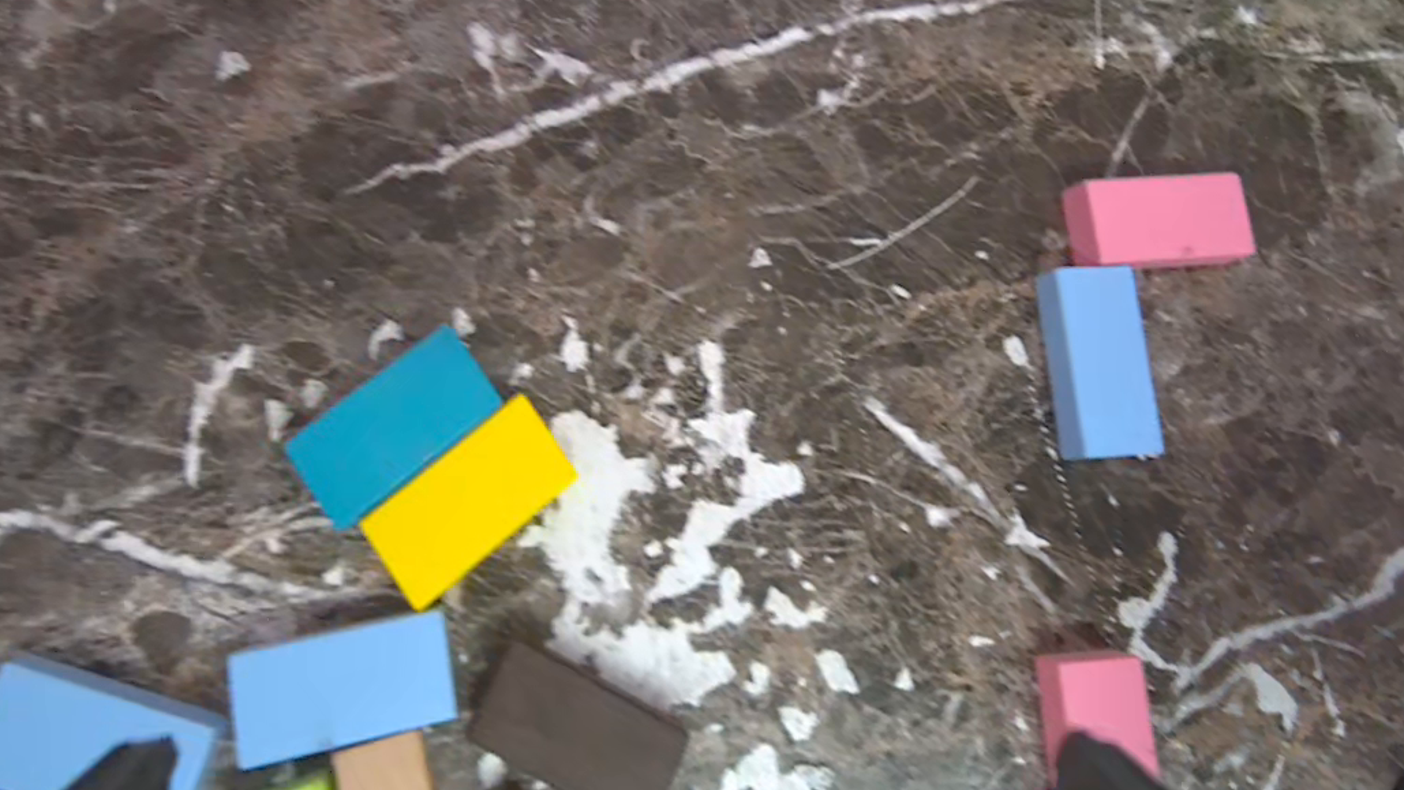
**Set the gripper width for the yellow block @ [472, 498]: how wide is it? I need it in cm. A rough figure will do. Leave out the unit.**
3

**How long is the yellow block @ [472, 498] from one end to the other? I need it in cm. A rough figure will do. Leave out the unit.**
6

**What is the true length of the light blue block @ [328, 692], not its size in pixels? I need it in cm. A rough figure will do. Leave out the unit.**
6

